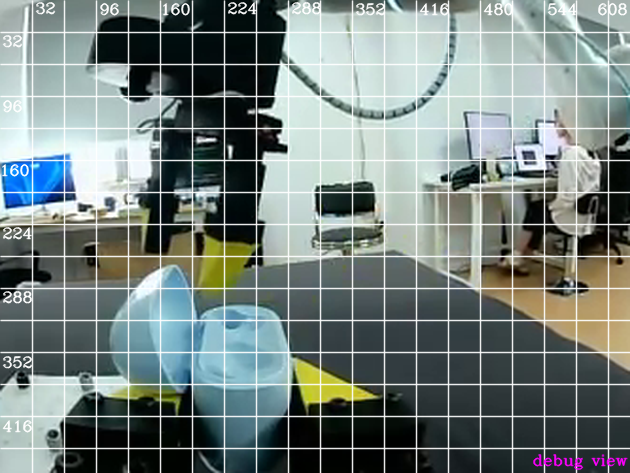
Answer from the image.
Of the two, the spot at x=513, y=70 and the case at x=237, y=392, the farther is the spot at x=513, y=70.
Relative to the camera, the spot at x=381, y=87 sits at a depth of 2.73 m.
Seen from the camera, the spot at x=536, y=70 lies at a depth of 2.94 m.
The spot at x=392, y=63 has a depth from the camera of 2.71 m.
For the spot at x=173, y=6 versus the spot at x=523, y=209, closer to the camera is the spot at x=173, y=6.
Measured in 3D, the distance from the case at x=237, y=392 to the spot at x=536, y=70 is 3.80 m.
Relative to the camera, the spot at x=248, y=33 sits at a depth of 0.21 m.
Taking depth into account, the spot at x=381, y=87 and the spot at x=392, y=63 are 0.22 m apart.
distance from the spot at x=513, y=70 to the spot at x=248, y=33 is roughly 3.45 m
